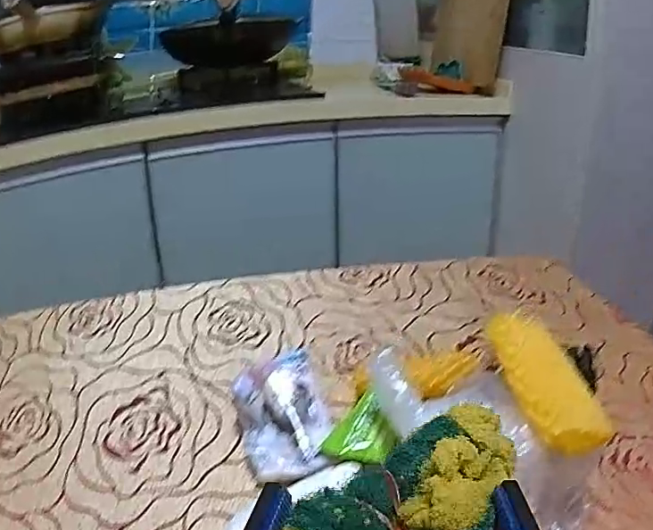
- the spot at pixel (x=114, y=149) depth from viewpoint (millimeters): 945
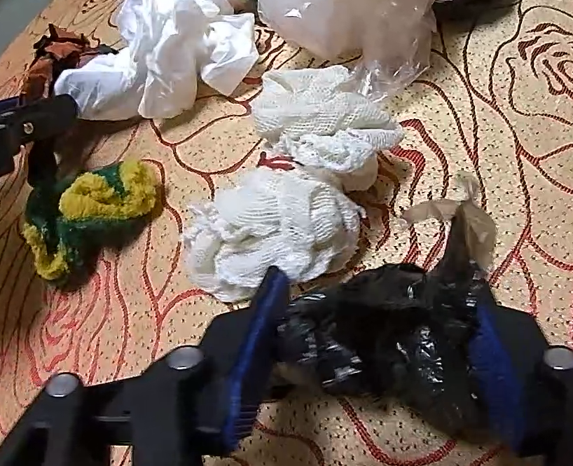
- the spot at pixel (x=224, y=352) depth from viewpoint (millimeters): 91
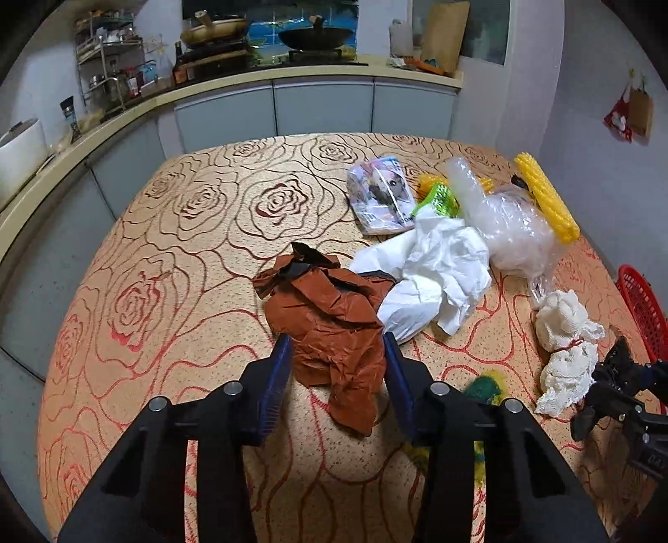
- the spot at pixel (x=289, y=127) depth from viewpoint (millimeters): 814
